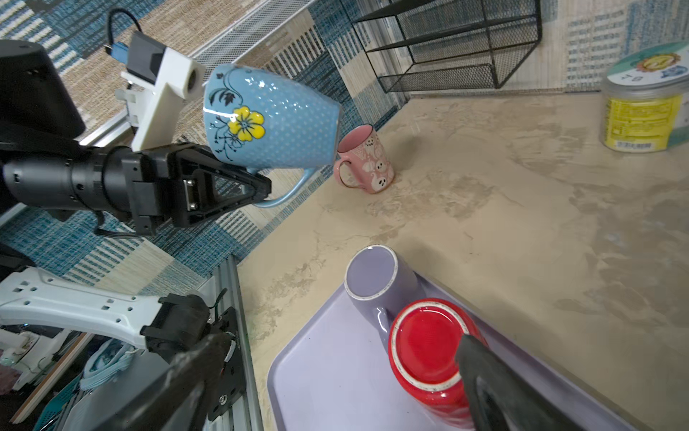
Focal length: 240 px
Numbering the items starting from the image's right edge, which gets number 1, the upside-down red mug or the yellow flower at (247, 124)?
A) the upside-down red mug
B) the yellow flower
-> A
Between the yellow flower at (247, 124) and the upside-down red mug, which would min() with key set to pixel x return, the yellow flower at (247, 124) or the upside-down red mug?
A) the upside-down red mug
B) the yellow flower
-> B
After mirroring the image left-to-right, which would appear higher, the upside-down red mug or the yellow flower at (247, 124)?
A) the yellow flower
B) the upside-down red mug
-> A
